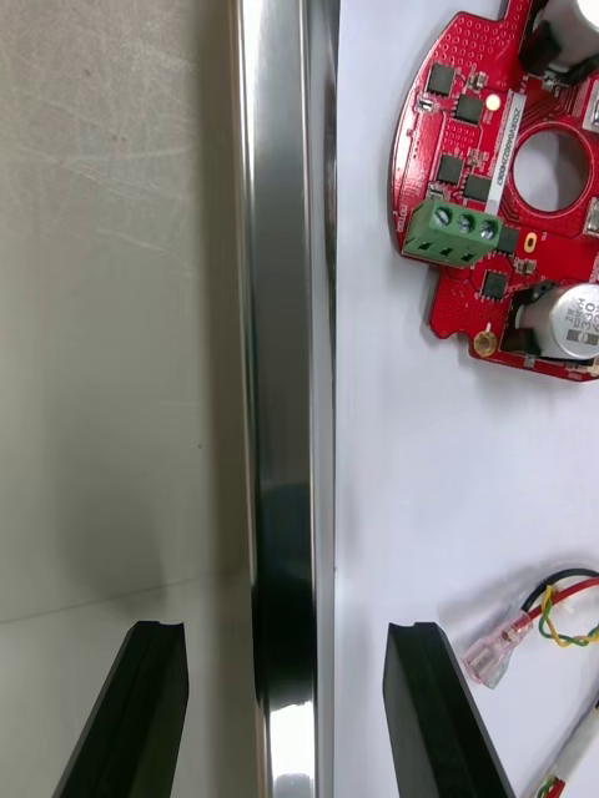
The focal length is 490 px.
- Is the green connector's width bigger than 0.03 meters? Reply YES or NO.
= NO.
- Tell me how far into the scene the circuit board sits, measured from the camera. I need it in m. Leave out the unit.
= 0.110
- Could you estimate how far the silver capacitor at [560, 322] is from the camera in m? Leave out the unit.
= 0.102
